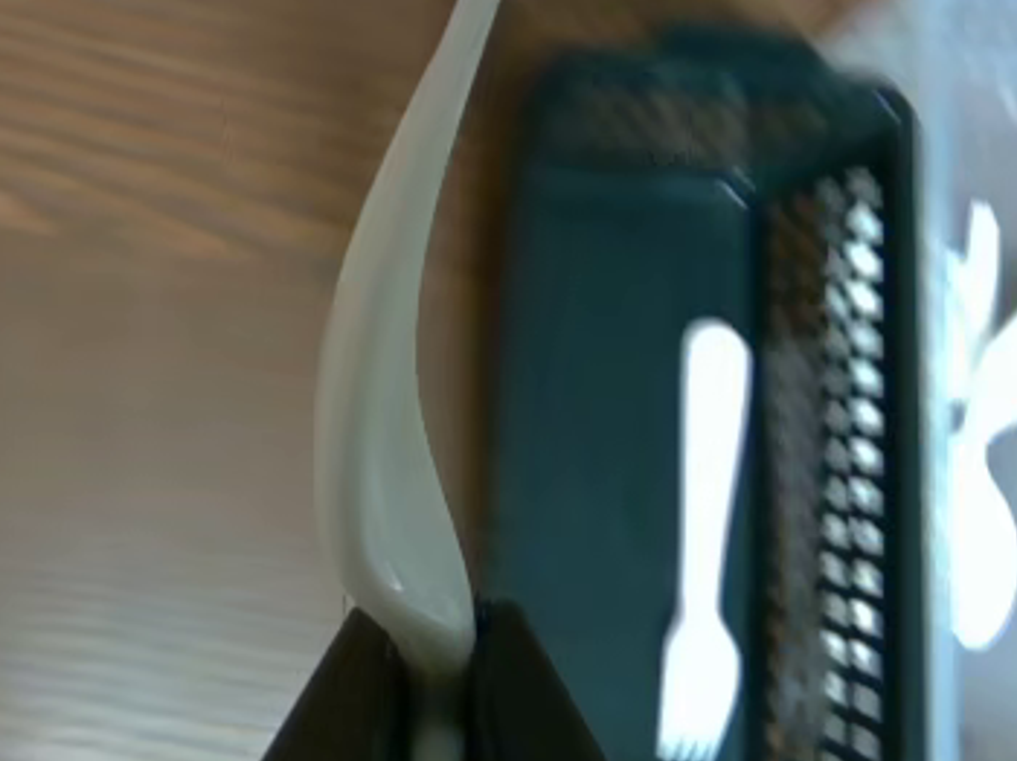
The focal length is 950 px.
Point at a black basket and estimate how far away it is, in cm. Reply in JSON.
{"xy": [713, 161], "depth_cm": 35.0}
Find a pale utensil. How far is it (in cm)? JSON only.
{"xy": [701, 678], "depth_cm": 34.1}
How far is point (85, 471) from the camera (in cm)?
32.3
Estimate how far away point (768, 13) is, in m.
0.379
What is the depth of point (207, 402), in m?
0.331
